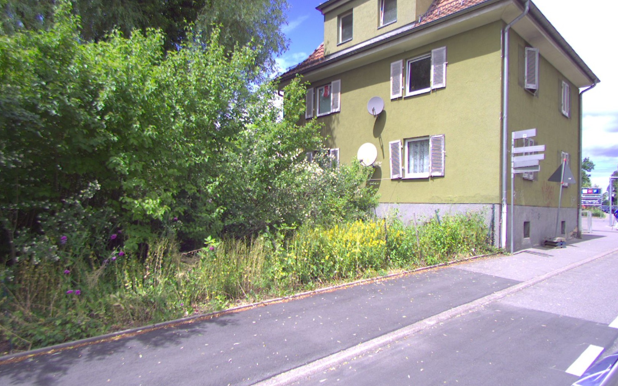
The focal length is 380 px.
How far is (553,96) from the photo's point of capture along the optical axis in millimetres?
14499

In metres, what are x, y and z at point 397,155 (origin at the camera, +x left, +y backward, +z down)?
(-3.08, -13.48, -1.24)

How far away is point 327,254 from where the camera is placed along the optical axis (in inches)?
256

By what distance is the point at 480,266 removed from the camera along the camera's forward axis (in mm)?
8754

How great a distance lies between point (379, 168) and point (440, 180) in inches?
92.6

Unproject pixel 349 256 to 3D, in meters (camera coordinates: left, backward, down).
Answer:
(-0.73, -6.95, 1.12)

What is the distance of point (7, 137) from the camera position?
15.0 ft

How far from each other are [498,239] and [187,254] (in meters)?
9.01

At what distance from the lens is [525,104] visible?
12.3 meters

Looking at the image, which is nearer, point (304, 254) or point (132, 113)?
point (132, 113)

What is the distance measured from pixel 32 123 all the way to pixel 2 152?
0.87 m

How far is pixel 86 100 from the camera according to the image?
16.0ft

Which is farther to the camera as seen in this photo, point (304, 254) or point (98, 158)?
point (304, 254)

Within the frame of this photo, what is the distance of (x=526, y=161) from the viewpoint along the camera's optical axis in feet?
35.3

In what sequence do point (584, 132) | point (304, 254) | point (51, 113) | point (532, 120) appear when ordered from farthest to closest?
point (584, 132)
point (532, 120)
point (304, 254)
point (51, 113)

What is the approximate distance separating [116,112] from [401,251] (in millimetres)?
6067

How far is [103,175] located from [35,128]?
1.31 metres

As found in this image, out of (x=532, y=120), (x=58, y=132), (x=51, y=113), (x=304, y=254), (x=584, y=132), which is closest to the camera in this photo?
(x=51, y=113)

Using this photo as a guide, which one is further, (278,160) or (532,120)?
(532,120)

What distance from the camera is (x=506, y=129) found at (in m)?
11.1

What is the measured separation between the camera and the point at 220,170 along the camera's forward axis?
21.6ft

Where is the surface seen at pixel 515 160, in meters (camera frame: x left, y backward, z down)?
(-5.84, -11.12, -0.90)

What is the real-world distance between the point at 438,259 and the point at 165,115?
6.34 m
